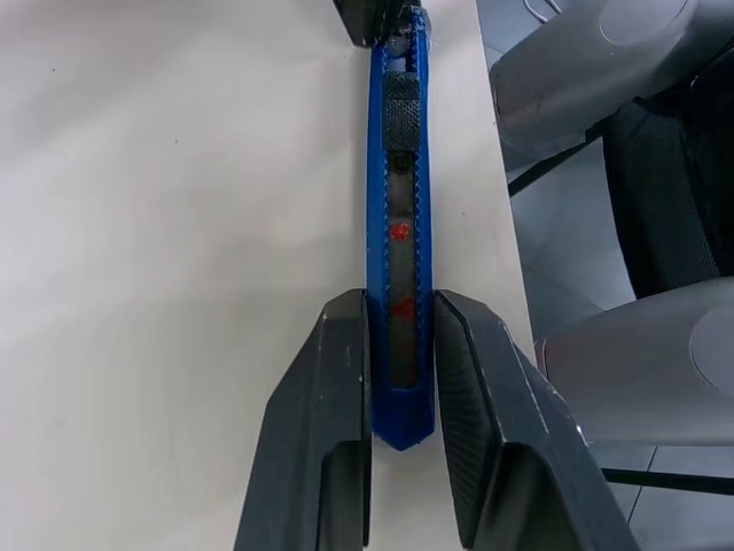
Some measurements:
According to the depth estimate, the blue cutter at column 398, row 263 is 9.8cm from the camera.
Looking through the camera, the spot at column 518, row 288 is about 11.4cm away.
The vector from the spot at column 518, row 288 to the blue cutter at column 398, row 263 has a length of 3.6cm.
